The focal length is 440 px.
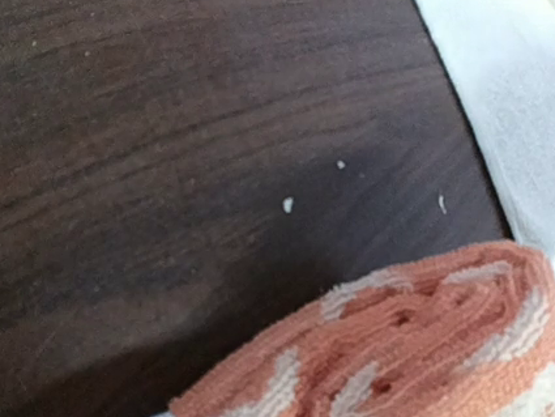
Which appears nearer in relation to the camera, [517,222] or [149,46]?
[149,46]

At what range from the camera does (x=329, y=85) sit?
4.57 inches

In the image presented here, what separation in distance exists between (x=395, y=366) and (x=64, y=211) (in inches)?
2.54

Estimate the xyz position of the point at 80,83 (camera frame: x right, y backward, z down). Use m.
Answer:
(-0.037, -0.076, -0.024)

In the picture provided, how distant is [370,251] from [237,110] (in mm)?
52

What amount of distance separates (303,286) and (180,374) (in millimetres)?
36

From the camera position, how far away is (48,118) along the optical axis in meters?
0.072

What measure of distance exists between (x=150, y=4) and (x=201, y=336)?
0.232ft

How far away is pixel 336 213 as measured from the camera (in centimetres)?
11.1

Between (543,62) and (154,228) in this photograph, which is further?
(543,62)

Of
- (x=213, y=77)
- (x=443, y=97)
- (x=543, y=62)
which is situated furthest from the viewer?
(x=543, y=62)

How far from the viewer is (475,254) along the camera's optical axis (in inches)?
3.57

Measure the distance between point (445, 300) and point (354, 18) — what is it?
0.090m

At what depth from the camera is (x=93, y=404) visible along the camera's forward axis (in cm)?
6.9

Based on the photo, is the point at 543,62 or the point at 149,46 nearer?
the point at 149,46

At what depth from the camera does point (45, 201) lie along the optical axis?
70mm

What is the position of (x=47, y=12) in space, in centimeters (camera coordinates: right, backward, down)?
(-4.5, -7.3, -3.9)

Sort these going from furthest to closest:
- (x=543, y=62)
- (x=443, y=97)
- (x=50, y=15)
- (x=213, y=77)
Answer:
(x=543, y=62), (x=443, y=97), (x=213, y=77), (x=50, y=15)

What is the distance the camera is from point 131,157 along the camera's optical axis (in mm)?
81

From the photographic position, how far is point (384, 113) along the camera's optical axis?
129 millimetres

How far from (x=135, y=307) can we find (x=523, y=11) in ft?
0.895

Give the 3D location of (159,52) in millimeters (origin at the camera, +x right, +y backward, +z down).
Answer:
(-25, -87, -33)

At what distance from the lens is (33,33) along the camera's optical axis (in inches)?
2.79
